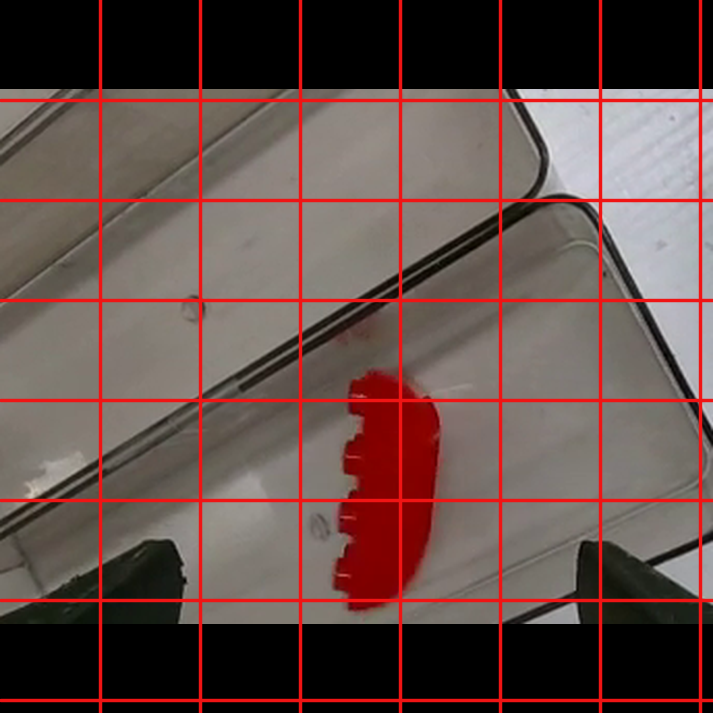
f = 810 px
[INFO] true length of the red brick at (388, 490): 6.6 centimeters
